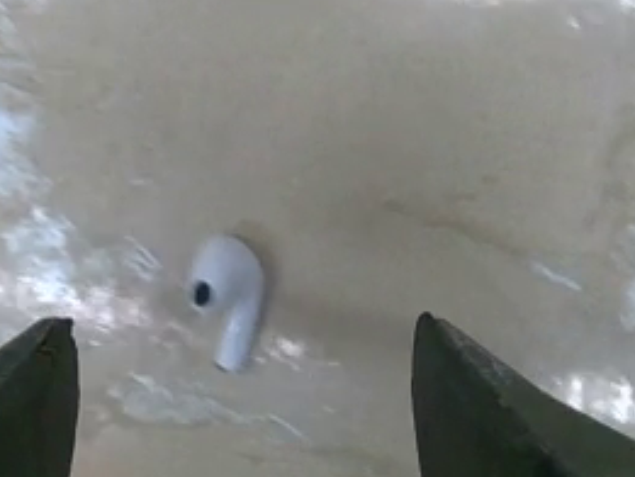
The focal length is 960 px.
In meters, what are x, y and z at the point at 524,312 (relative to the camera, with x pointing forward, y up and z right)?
(0.209, -0.016, 0.044)

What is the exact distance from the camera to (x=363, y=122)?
0.676 feet

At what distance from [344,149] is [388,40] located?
0.025 meters

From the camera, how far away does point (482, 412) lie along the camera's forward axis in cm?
10.4

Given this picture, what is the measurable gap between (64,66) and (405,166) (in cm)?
7.9

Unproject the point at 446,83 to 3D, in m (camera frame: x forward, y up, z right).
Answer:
(0.203, 0.032, 0.027)

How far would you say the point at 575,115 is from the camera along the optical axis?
0.201 metres

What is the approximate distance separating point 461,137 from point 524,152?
0.013m

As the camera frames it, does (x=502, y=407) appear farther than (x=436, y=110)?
No

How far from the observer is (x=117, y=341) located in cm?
22.0

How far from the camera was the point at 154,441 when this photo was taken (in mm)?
223

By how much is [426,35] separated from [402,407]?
0.267 feet

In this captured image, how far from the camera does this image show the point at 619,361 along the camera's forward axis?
8.23 inches

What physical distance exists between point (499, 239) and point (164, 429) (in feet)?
0.289

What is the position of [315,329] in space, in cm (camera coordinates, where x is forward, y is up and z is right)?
(21.5, -2.0, -0.1)

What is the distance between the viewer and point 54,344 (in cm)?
13.0

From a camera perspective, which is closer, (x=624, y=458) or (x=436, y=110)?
(x=624, y=458)

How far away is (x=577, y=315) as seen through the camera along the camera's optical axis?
208 mm

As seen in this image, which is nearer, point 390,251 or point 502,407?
point 502,407

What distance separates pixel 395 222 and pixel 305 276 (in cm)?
2.3

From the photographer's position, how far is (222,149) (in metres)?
0.210
